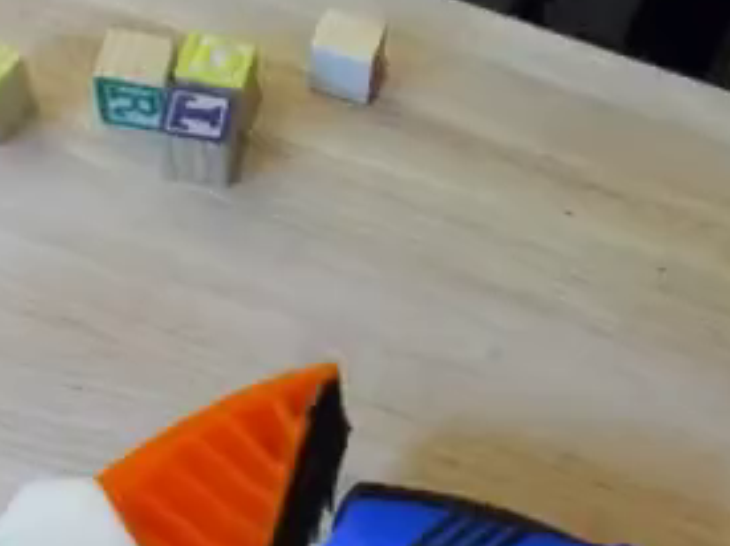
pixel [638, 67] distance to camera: 20.4 inches
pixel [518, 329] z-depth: 16.6 inches
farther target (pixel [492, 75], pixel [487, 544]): pixel [492, 75]
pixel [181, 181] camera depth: 17.8 inches
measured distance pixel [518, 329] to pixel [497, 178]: 3.3 inches
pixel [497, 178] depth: 18.5 inches
